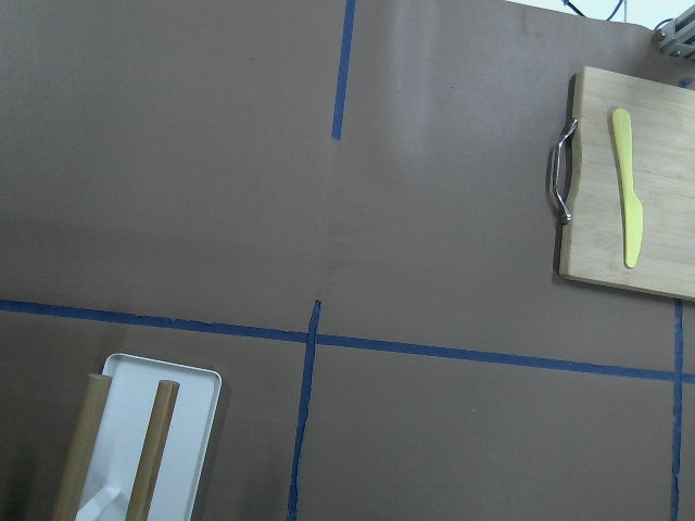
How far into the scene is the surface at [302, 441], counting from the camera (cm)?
48.3 centimetres
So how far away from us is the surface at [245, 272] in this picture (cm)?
49.6 centimetres
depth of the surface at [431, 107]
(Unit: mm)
545 millimetres
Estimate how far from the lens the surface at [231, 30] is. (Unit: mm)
524 millimetres
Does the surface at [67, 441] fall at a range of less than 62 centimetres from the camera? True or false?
true
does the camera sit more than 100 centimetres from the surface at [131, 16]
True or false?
false
